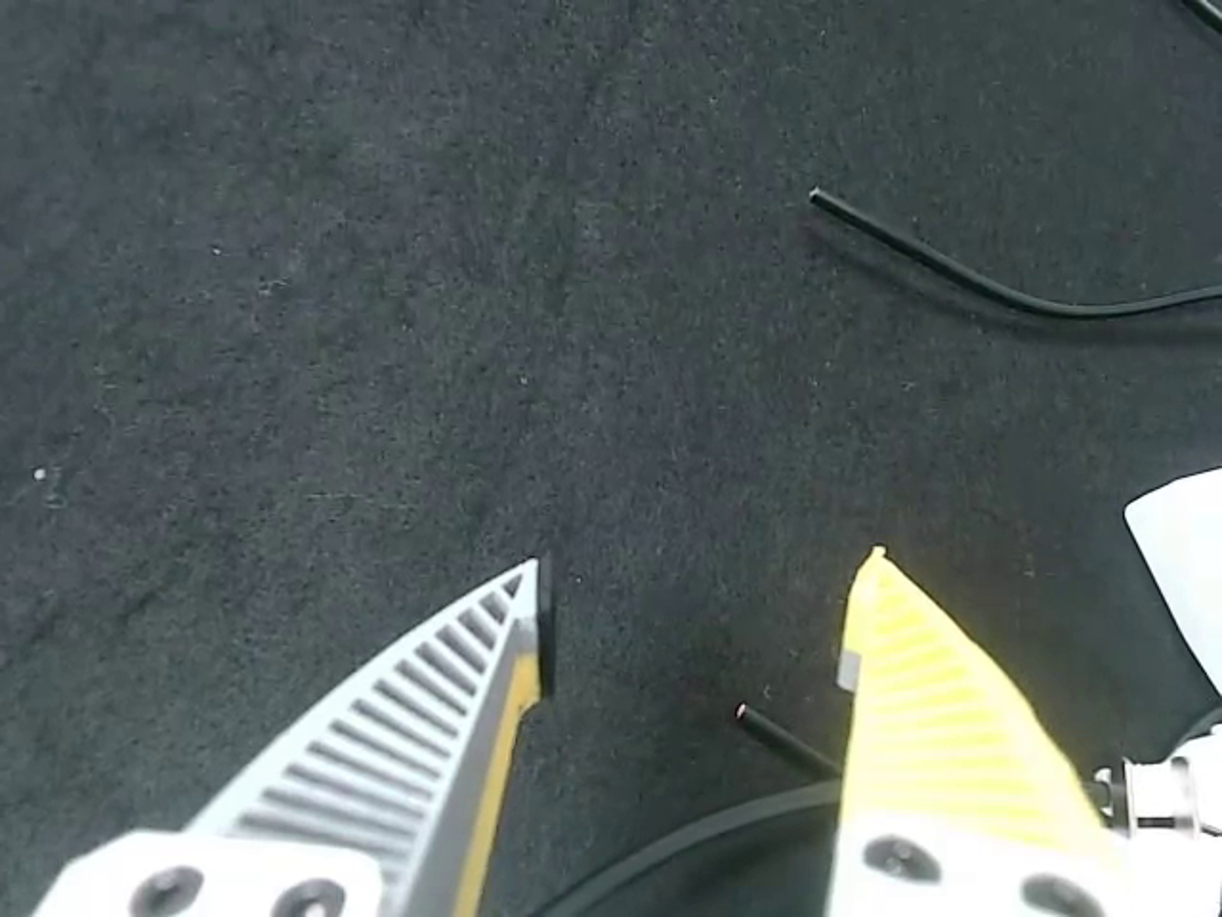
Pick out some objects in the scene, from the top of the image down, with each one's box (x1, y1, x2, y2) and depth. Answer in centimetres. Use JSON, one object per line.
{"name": "white object", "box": [1125, 470, 1222, 693], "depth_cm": 20.3}
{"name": "black cable", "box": [735, 703, 840, 779], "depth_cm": 18.4}
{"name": "black cable", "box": [1163, 705, 1222, 760], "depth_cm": 19.9}
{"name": "white object", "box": [1125, 728, 1222, 837], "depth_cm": 18.3}
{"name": "black cable", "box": [533, 781, 840, 917], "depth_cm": 17.6}

